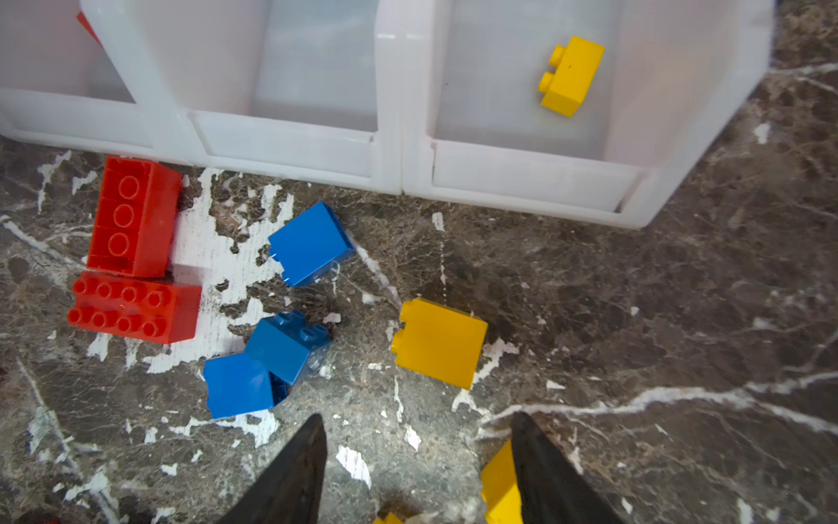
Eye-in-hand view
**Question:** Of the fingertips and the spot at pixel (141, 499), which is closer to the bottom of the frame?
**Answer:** the spot at pixel (141, 499)

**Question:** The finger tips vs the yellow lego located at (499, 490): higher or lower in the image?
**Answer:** higher

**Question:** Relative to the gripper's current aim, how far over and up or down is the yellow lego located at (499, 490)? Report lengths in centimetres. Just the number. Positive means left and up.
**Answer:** [-4.2, -7.2]

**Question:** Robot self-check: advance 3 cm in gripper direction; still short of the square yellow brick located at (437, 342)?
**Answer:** yes

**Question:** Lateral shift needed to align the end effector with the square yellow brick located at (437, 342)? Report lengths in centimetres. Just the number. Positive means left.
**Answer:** -1.2

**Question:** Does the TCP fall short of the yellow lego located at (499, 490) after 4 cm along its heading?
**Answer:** no

